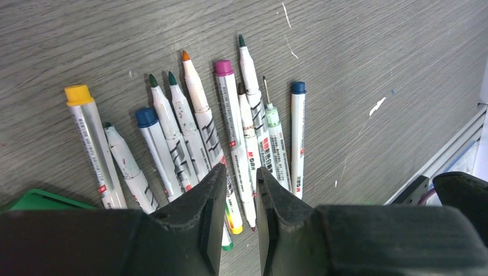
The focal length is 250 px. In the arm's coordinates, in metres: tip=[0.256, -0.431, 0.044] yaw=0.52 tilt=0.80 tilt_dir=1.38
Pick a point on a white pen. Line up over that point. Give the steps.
White pen: at (226, 79)
Spot straight below the gripper: (221, 157)
Gap right in the picture: about 0.000 m
Gap up in the picture: about 0.053 m
Picture right, in the arm's axes = (cos(yaw), sin(yaw)) = (cos(0.52), sin(0.52)) = (0.868, 0.497)
Picture up, in the arm's axes = (-sin(yaw), cos(yaw)) = (-0.497, 0.868)
Move = gap right * picture right + gap up * picture up = 0.000 * (0.868, 0.497) + 0.053 * (-0.497, 0.868) = (-0.026, 0.046) m
Goal = tip + move = (0.256, -0.431) + (-0.026, 0.046) = (0.230, -0.385) m
Distance to move = sqrt((-0.026)^2 + 0.046^2) = 0.053 m
Already lined up (within 0.02 m)? 0.053 >= 0.02, so no
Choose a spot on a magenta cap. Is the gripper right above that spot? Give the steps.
Magenta cap: at (222, 64)
Spot straight below the gripper: (221, 157)
Gap right in the picture: about -0.002 m
Gap up in the picture: about 0.061 m
Picture right, in the arm's axes = (cos(yaw), sin(yaw)) = (cos(0.52), sin(0.52)) = (0.868, 0.497)
Picture up, in the arm's axes = (-sin(yaw), cos(yaw)) = (-0.497, 0.868)
Move = gap right * picture right + gap up * picture up = -0.002 * (0.868, 0.497) + 0.061 * (-0.497, 0.868) = (-0.032, 0.052) m
Goal = tip + move = (0.256, -0.431) + (-0.032, 0.052) = (0.224, -0.379) m
Distance to move = sqrt((-0.032)^2 + 0.052^2) = 0.061 m
Lined up (within 0.02 m)? 0.061 >= 0.02, so no
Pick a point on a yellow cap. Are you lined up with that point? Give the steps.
Yellow cap: at (78, 96)
Spot straight below the gripper: (221, 157)
Gap right in the picture: about -0.074 m
Gap up in the picture: about 0.048 m
Picture right, in the arm's axes = (cos(yaw), sin(yaw)) = (cos(0.52), sin(0.52)) = (0.868, 0.497)
Picture up, in the arm's axes = (-sin(yaw), cos(yaw)) = (-0.497, 0.868)
Move = gap right * picture right + gap up * picture up = -0.074 * (0.868, 0.497) + 0.048 * (-0.497, 0.868) = (-0.088, 0.005) m
Goal = tip + move = (0.256, -0.431) + (-0.088, 0.005) = (0.168, -0.426) m
Distance to move = sqrt((-0.088)^2 + 0.005^2) = 0.088 m
Lined up (within 0.02 m)? 0.088 >= 0.02, so no
